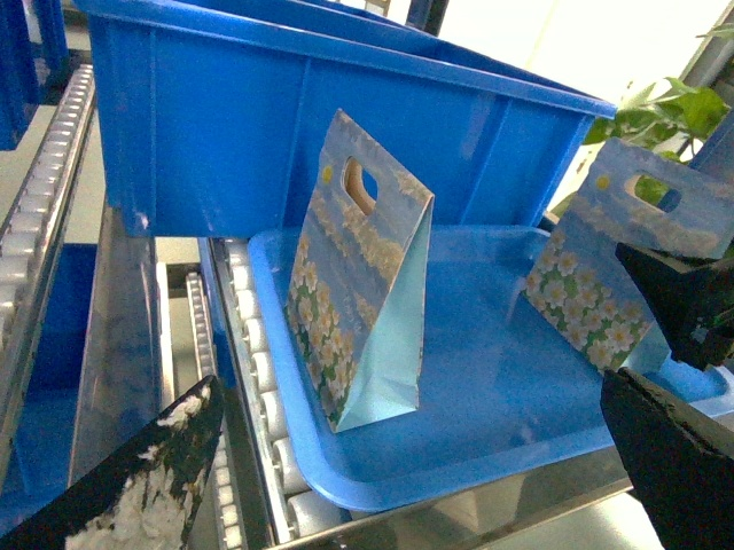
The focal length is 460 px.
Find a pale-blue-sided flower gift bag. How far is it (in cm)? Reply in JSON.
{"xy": [362, 276], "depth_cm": 24.4}
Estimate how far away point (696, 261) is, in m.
0.25
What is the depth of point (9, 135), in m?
0.50
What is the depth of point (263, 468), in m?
0.24
